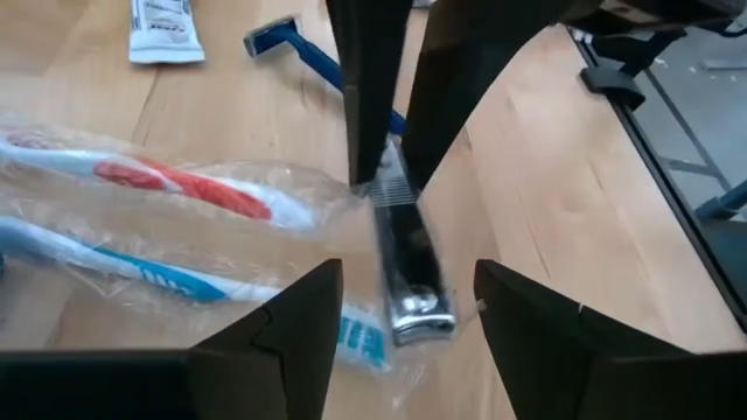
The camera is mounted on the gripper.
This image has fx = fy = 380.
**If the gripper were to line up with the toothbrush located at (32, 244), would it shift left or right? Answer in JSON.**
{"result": "left"}

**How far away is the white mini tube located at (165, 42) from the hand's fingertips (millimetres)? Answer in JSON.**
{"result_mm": 194}

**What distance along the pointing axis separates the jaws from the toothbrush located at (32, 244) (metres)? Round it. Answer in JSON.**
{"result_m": 0.03}

